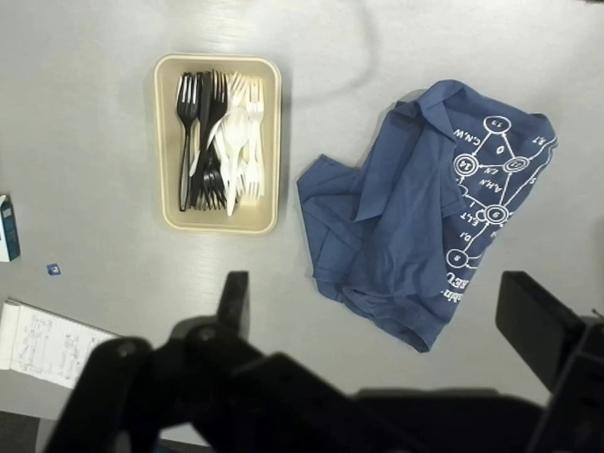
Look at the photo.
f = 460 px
In camera coordinates, the tray @ <172, 189> has a depth of 61.4 cm.
In camera coordinates, the spot at pixel <285, 69> has a depth of 58.3 cm.
In camera coordinates, the spot at pixel <495, 422> has a depth of 9.0 cm.
In camera coordinates, the spot at pixel <54, 59> has a depth of 58.7 cm.
In camera coordinates, the spot at pixel <236, 184> has a depth of 61.9 cm.
In camera coordinates, the spot at pixel <561, 306> has a depth of 13.2 cm.
